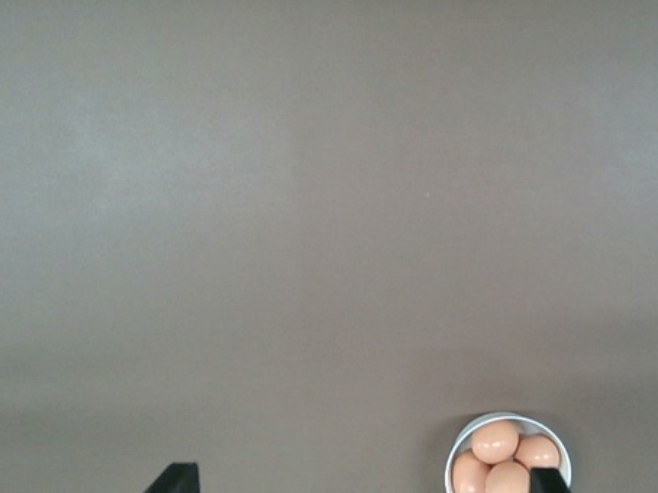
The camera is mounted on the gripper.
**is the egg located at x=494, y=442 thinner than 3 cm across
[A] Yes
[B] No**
[B]

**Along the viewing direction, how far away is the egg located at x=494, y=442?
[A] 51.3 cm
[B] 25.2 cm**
[A]

